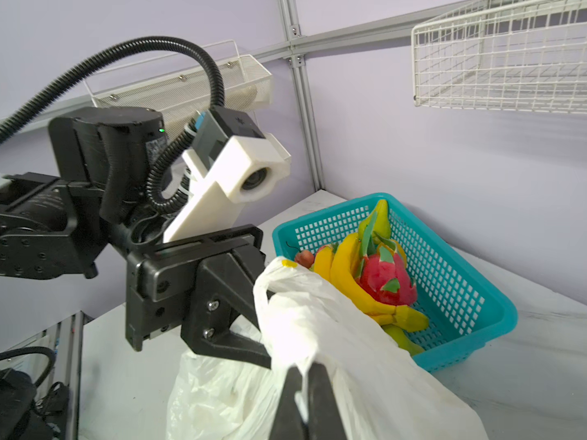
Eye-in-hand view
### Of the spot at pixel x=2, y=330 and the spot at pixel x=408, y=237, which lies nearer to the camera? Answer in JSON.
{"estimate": "spot at pixel x=408, y=237"}

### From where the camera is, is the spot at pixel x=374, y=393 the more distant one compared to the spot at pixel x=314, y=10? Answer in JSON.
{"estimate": false}

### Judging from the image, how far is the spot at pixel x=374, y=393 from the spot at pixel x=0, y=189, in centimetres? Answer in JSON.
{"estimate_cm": 30.9}

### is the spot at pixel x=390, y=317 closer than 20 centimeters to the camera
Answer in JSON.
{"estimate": false}

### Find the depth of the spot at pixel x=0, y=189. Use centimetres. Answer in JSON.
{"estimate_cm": 23.1}

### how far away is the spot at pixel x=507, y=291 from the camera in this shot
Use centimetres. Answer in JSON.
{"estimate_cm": 44.9}

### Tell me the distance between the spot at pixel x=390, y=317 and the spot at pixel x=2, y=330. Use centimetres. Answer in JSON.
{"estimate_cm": 80.9}

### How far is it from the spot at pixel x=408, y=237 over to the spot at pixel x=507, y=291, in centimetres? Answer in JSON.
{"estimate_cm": 17.7}

